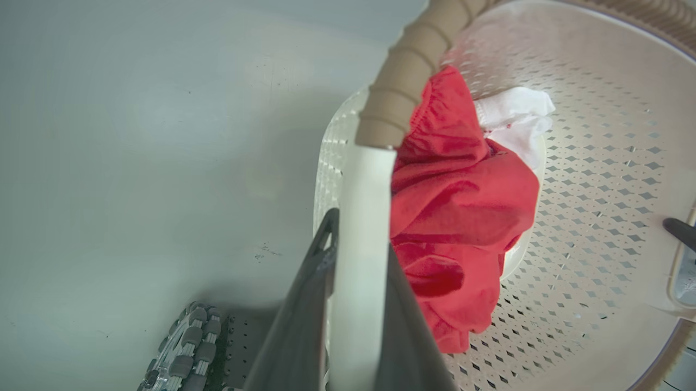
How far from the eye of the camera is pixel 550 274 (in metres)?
0.268

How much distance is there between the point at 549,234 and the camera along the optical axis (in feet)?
0.885

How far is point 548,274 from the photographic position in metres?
0.268

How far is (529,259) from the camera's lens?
0.280 metres
